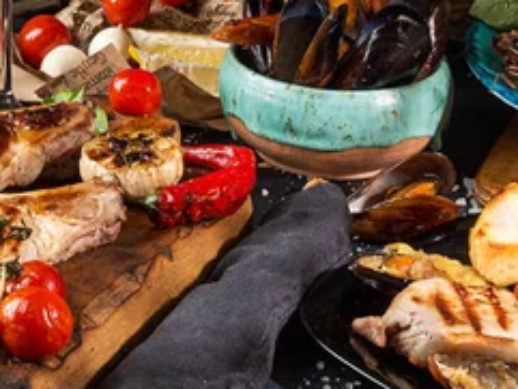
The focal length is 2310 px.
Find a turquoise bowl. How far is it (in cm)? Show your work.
Position in the image: (332, 121)
Edge pixels: (224, 112), (439, 125)
Apparent size = √((439 − 224)² + (125 − 112)²) = 215 px
Physical size ≈ 10.9 cm
Depth = focal length × physical size ÷ apparent size = 2310 × 10.9 ÷ 215 = 117.1 cm
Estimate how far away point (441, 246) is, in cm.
112.4
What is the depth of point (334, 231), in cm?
111.0
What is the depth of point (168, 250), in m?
1.090
